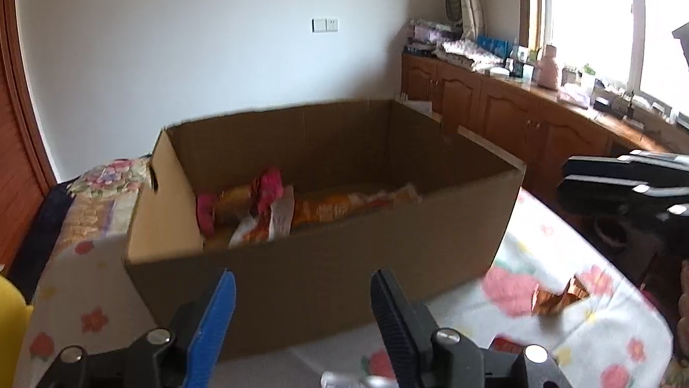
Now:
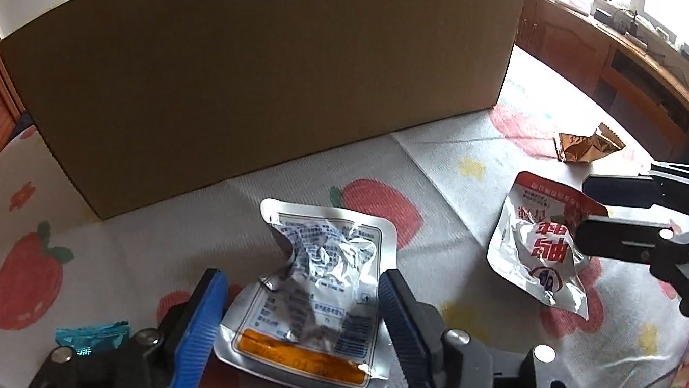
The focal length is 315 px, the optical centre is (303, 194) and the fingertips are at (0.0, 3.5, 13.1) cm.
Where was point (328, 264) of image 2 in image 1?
out of view
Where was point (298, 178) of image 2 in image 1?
[340, 349]
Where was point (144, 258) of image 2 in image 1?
out of view
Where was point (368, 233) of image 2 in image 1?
out of view
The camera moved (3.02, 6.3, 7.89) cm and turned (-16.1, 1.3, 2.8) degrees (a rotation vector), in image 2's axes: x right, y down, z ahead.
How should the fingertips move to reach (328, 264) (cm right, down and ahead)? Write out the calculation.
In image 1: out of view, so can't triangulate
Depth: about 12.1 cm
Right of the camera = (x - centre x) * depth / focal length = (328 - 303) * 12.1 / 315 = 1.0 cm
Down from the camera = (y - centre y) * depth / focal length = (264 - 194) * 12.1 / 315 = 2.7 cm
From the fingertips = (right, down, depth) - fingertips = (1.0, 2.7, 12.1) - (0.0, 3.5, 13.1) = (1.0, -0.8, -1.0) cm
Is that point where the fingertips would close? yes
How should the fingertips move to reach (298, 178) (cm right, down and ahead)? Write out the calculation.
In image 1: (340, 349)
Lens distortion: too large to triangulate
Depth: about 17.6 cm
Right of the camera = (x - centre x) * depth / focal length = (298 - 303) * 17.6 / 315 = -0.3 cm
Down from the camera = (y - centre y) * depth / focal length = (178 - 194) * 17.6 / 315 = -0.9 cm
From the fingertips = (right, down, depth) - fingertips = (-0.3, -0.9, 17.6) - (0.0, 3.5, 13.1) = (-0.3, -4.4, 4.5) cm
Is that point where the fingertips would close? no
